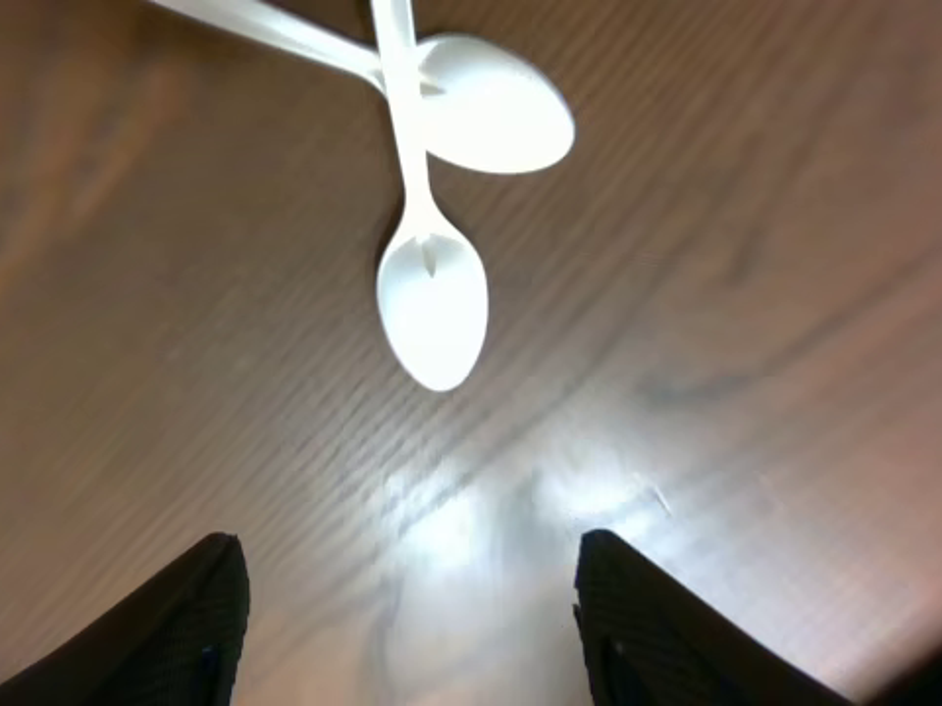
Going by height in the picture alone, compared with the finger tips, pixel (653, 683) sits lower.
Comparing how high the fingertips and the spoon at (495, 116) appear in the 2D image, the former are lower.
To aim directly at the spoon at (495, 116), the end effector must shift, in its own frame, up.
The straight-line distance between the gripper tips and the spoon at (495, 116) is 0.16 m.
